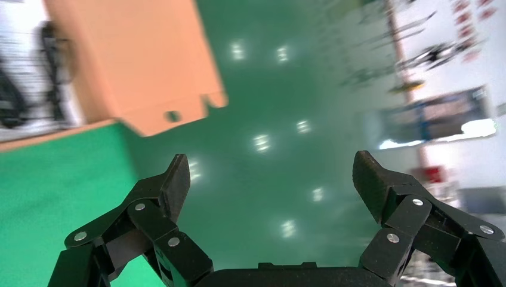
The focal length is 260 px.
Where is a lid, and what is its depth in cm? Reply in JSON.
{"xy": [138, 66], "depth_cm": 40.9}
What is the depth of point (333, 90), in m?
1.346
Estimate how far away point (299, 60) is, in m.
1.065
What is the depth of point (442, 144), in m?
4.383
